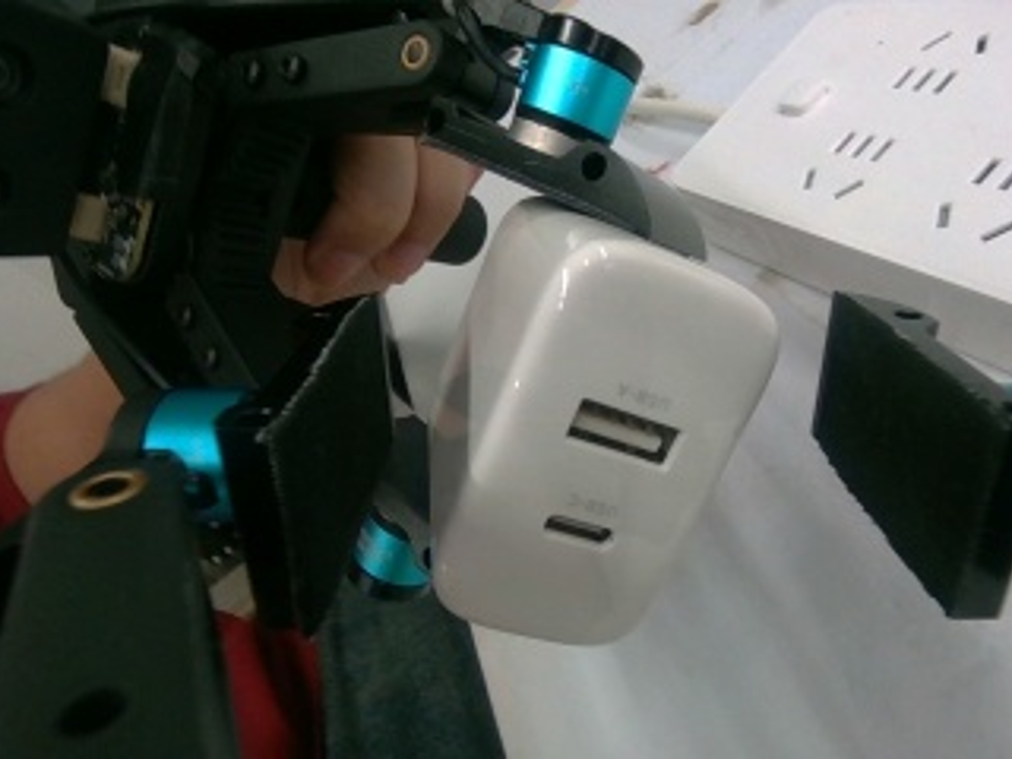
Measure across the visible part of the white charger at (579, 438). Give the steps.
Physical size ~ 5.9 cm
Edges: (504, 627), (655, 248)
Apparent size = sqrt((655 - 504)**2 + (627 - 248)**2) = 408 px
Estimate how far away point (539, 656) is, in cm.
19.6
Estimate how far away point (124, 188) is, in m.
0.133
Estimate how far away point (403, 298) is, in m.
0.366
